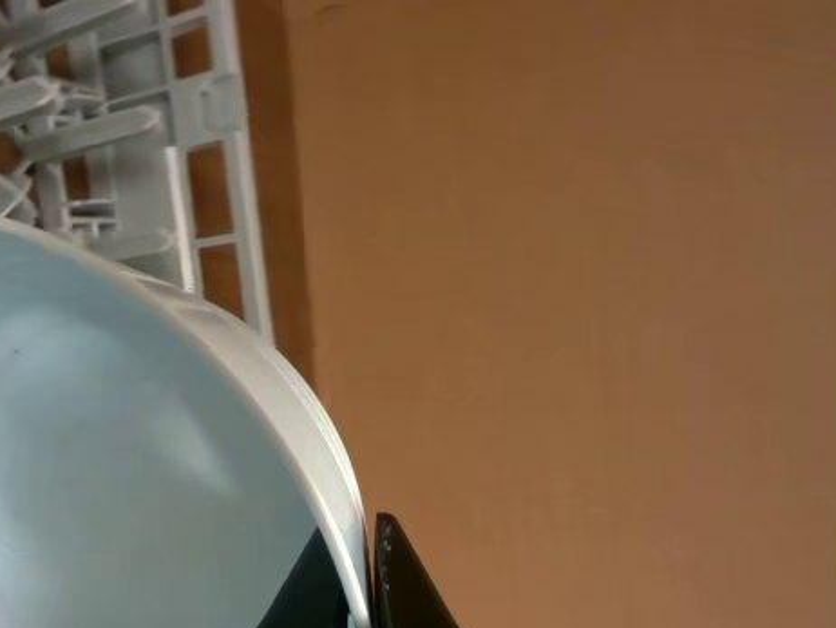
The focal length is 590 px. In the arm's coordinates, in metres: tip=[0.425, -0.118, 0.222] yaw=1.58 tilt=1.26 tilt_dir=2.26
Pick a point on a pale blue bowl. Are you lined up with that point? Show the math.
Pale blue bowl: pixel (19, 451)
Where the gripper would land, going straight down: (58, 517)
Offset right in the picture: about -0.005 m
Offset up in the picture: about 0.013 m
Picture right, in the arm's axes = (cos(yaw), sin(yaw)) = (cos(1.58), sin(1.58)) = (-0.009, 1.000)
Picture up, in the arm's axes = (-sin(yaw), cos(yaw)) = (-1.000, -0.009)
Move = offset right * picture right + offset up * picture up = -0.005 * (-0.009, 1.000) + 0.013 * (-1.000, -0.009) = (-0.013, -0.005) m
Goal = tip + move = (0.425, -0.118) + (-0.013, -0.005) = (0.412, -0.123) m
Length of the move = sqrt((-0.013)^2 + (-0.005)^2) = 0.014 m
Lined up (within 0.02 m)? 0.014 < 0.02, so yes
